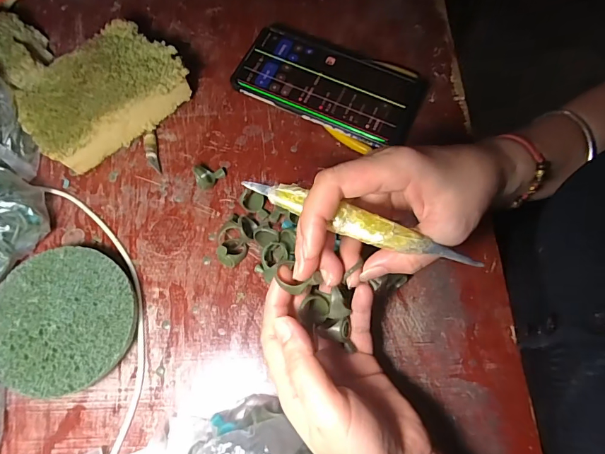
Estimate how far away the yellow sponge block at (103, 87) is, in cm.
36.9
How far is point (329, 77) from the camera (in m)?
0.369
